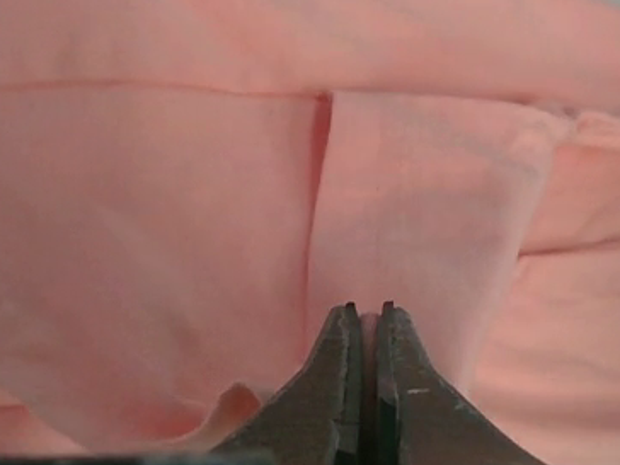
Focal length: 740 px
Is point x=583, y=108 more remote from the camera than the pink cloth near x=160, y=212?
Yes.
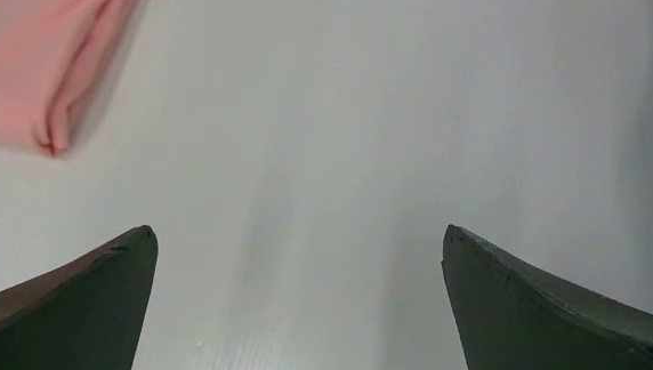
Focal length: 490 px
Is point x=322, y=272 more remote from the camera than point x=182, y=157?
No.
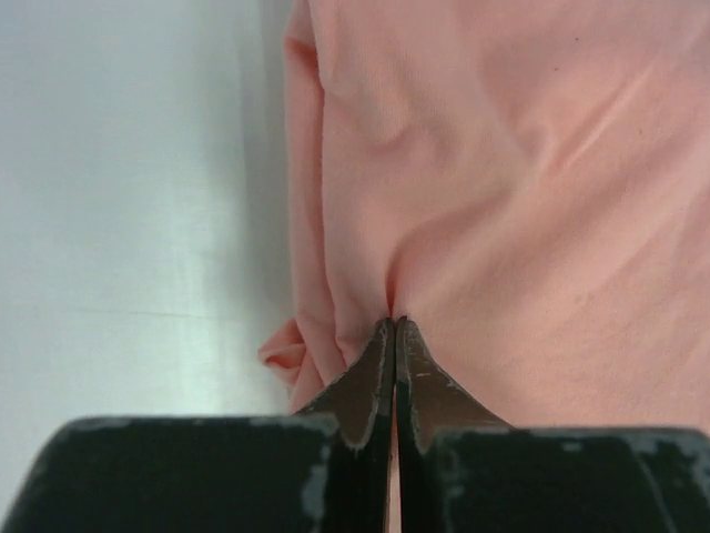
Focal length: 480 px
Is point x=450, y=109 more remote from the camera than point x=690, y=270?
No.
